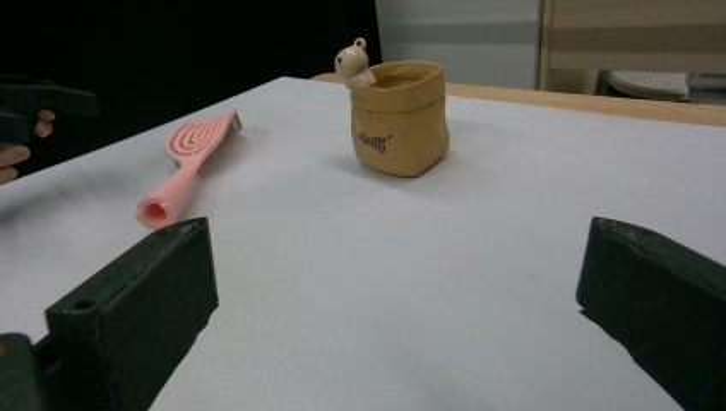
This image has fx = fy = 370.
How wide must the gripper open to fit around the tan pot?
0.077 m
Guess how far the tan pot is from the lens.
0.279 m
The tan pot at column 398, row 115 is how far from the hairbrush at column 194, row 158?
0.217 m
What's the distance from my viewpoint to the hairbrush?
0.372 m
